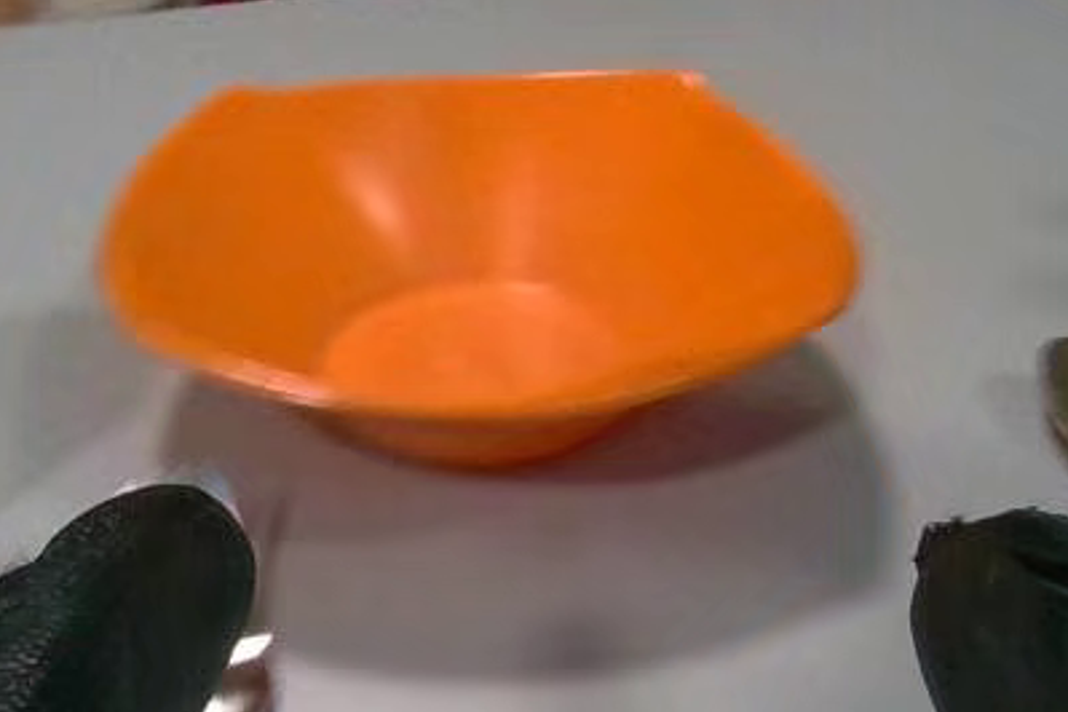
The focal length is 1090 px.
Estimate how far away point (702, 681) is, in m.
0.222
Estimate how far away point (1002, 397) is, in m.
0.291
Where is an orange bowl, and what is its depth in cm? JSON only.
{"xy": [464, 266], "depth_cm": 33.3}
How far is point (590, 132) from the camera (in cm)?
32.5
